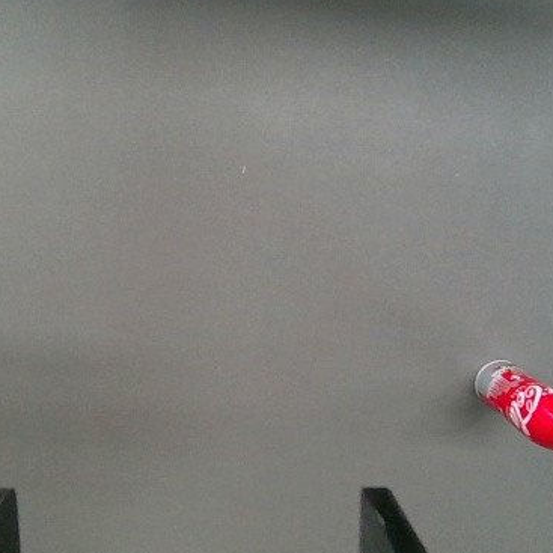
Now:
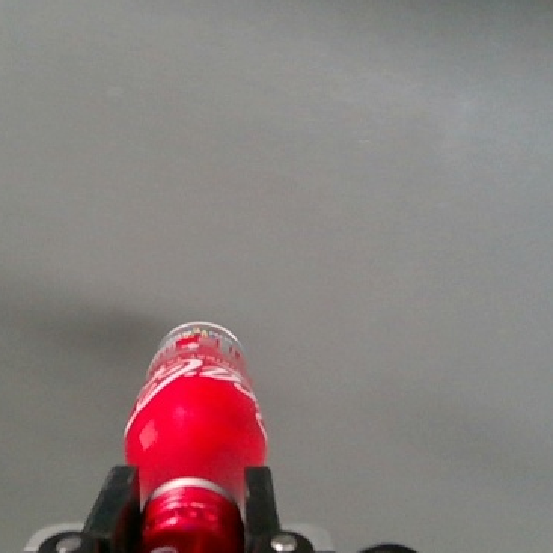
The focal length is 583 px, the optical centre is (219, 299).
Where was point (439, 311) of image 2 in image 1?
[548, 298]
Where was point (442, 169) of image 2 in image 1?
[533, 185]
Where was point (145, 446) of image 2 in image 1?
[551, 427]
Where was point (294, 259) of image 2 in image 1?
[426, 279]
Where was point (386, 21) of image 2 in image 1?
[471, 78]
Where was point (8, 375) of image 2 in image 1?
[201, 419]
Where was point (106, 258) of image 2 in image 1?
[272, 306]
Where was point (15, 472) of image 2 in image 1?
[217, 500]
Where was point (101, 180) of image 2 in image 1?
[260, 243]
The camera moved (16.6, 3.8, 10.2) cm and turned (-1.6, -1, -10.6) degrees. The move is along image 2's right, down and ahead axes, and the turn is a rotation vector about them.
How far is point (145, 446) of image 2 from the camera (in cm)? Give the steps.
Match in image 1: (551, 427)
Lens distortion: small
Without the rotation = (551, 427) rotated by (1.6, 1, 10.6) degrees = (534, 471)
Shift in x = 534 - 145 = 389 px
Pixels from centre = 534 - 219 = 315 px
Depth = (focal length * move right - pixels from centre * move ahead) / shift = (583 * 16.6 - 315 * 10.2) / 389 = (9677.8 - 3213) / 389 = 6464.8 / 389 = 16.6 cm
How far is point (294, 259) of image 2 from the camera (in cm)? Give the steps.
Match in image 1: (426, 279)
Lens distortion: small
Without the rotation = (426, 279) rotated by (1.6, 1, 10.6) degrees = (439, 302)
Shift in x = 439 - 294 = 145 px
Pixels from centre = 439 - 219 = 220 px
Depth = (focal length * move right - pixels from centre * move ahead) / shift = (583 * 16.6 - 220 * 10.2) / 145 = (9677.8 - 2244) / 145 = 7433.8 / 145 = 51.3 cm
